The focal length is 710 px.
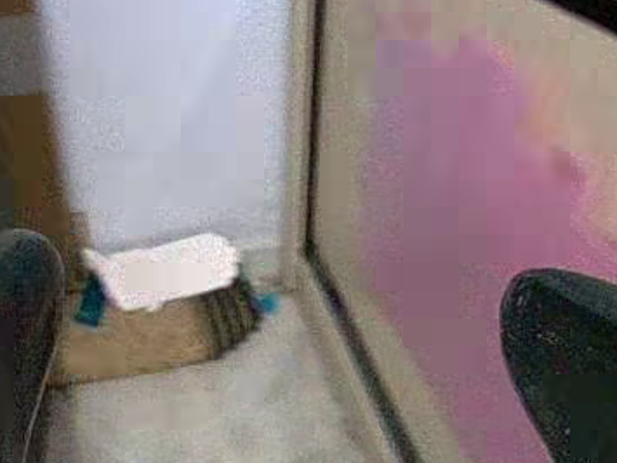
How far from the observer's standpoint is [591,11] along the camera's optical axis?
19.60 inches

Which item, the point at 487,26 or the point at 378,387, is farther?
the point at 378,387

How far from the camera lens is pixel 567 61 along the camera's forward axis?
527 millimetres

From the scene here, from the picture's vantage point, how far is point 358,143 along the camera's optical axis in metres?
0.955

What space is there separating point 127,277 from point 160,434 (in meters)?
0.272

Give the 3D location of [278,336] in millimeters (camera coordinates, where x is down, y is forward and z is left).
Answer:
(182, 1228, 54)

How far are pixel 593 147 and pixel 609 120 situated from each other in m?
0.024

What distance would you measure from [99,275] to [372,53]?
1.956 feet

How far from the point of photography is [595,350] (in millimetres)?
83

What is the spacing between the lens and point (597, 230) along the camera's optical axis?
0.512 meters

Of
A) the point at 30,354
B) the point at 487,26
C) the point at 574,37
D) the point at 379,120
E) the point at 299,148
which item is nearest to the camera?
the point at 30,354

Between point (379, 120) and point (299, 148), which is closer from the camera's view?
point (379, 120)

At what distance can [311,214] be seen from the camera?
1.239 metres

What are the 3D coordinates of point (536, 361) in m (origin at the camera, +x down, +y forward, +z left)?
(0.017, 0.097, -0.030)

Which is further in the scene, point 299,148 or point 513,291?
point 299,148

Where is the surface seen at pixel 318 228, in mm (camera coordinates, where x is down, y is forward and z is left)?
(-5, 1197, -15)

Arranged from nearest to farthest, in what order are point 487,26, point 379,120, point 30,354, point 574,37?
point 30,354 < point 574,37 < point 487,26 < point 379,120

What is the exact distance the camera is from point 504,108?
612mm

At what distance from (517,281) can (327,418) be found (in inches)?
39.92

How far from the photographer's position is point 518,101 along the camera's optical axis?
0.591 m

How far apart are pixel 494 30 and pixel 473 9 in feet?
0.140

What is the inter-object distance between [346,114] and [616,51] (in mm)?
534

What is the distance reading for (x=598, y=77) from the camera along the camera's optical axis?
496 mm
